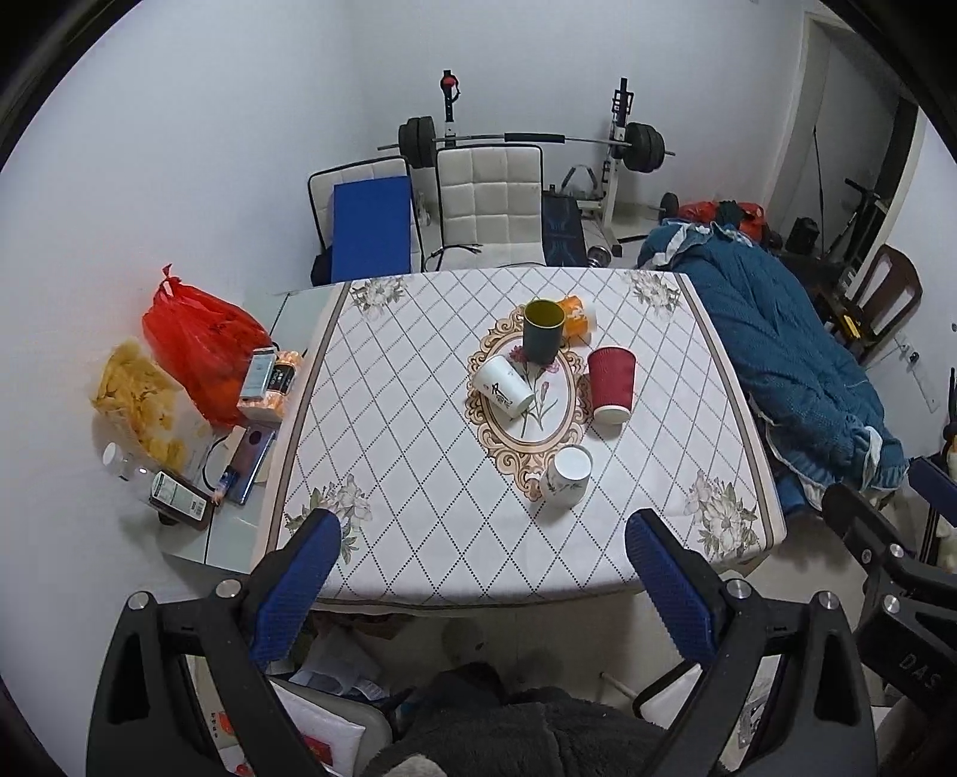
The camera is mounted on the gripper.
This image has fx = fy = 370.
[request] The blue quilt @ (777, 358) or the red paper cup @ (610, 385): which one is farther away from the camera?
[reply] the blue quilt
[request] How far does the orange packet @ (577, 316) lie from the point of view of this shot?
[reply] 642 millimeters
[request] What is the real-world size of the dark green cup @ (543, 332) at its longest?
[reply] 122 millimeters
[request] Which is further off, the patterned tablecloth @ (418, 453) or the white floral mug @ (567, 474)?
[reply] the patterned tablecloth
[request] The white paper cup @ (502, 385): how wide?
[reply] 63 millimeters
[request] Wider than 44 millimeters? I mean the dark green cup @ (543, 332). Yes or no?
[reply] yes
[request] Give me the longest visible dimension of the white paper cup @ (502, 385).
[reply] 102 millimeters
